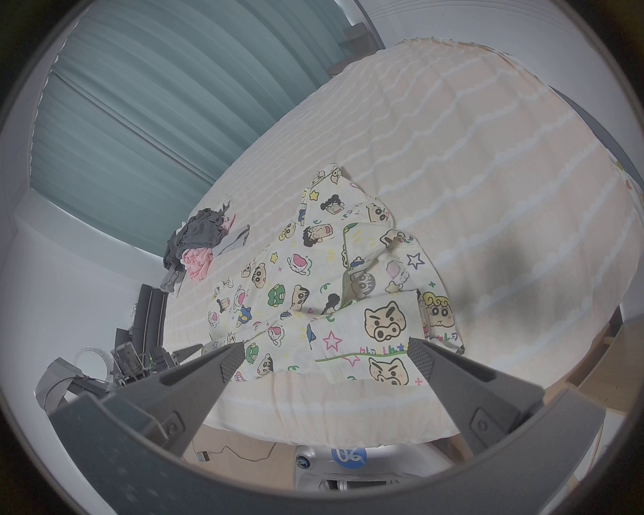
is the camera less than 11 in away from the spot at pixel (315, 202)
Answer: no
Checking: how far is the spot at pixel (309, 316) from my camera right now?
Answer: about 9.9 in
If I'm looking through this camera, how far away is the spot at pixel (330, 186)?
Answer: about 13.7 in
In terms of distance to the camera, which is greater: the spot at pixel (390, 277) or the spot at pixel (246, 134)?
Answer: the spot at pixel (246, 134)
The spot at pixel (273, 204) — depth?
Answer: about 19.6 in
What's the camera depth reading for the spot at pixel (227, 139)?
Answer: about 45.6 in
